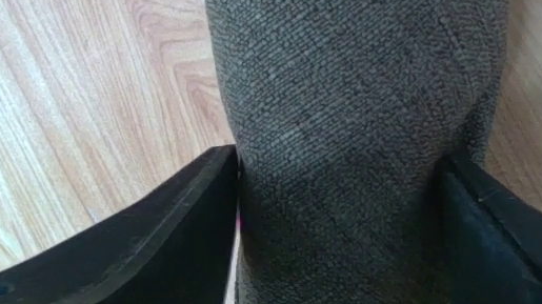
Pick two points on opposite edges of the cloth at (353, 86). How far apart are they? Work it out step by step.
Actual span ~ 5.5 cm
Opposite edges: (220, 84), (497, 89)
Apparent span = sqrt((497 - 220)**2 + (89 - 84)**2) = 277 px
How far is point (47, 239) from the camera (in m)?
0.21
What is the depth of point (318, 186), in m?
0.13
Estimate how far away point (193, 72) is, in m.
0.17
